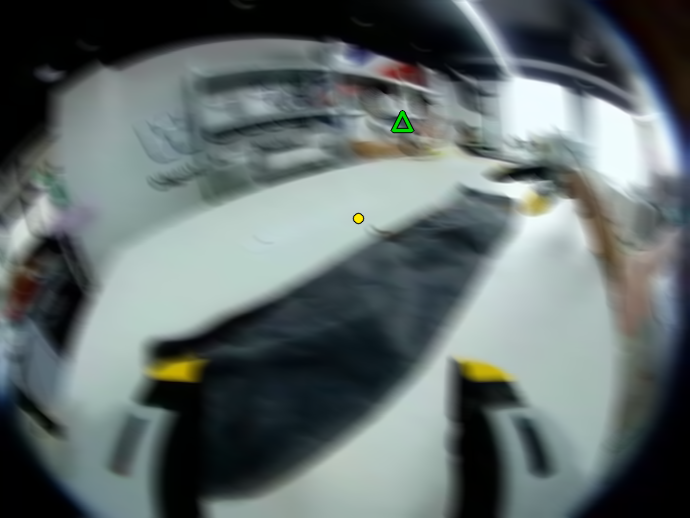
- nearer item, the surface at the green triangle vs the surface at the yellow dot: surface at the yellow dot
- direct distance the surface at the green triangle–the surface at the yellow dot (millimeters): 3905
